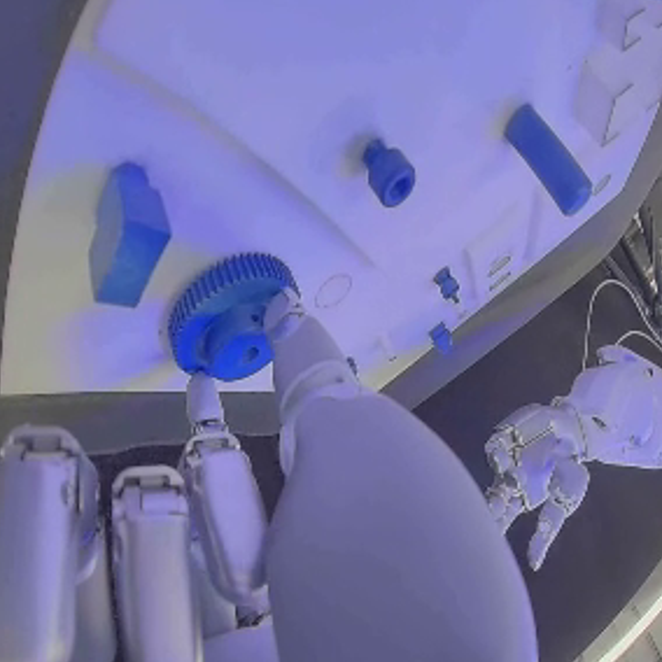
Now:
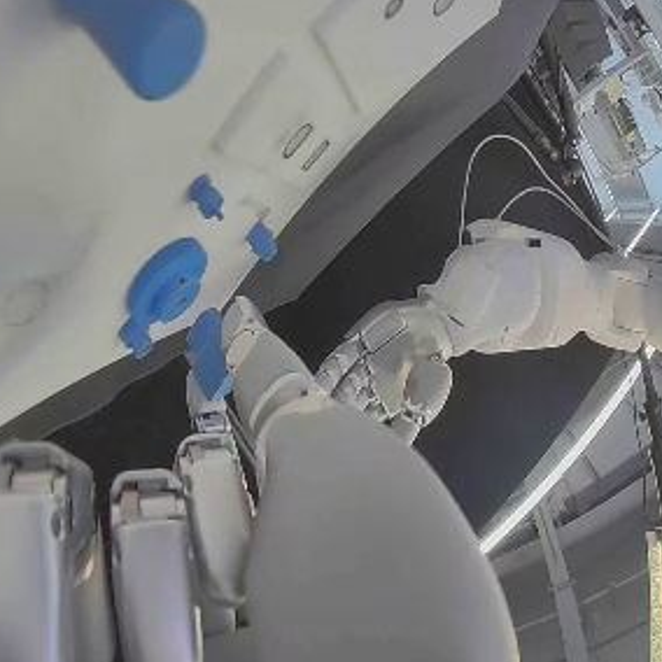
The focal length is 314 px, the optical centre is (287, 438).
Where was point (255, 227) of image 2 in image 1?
[439, 324]
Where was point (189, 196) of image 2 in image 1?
[435, 280]
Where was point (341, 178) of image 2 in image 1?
[494, 308]
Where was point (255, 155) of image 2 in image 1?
[479, 266]
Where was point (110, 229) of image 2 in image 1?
[399, 272]
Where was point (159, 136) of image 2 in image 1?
[457, 224]
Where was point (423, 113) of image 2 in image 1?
[557, 266]
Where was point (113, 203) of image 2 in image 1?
[416, 253]
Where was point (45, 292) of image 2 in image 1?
[346, 289]
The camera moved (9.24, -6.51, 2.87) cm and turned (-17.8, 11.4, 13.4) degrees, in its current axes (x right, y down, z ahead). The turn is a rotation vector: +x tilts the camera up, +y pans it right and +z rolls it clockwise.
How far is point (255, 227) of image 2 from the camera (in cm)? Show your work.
In image 1: (439, 324)
Lens distortion: too large to triangulate
Depth ≈ 24.4 cm
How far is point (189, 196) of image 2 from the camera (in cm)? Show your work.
In image 1: (435, 280)
Lens distortion: too large to triangulate
Depth ≈ 15.0 cm
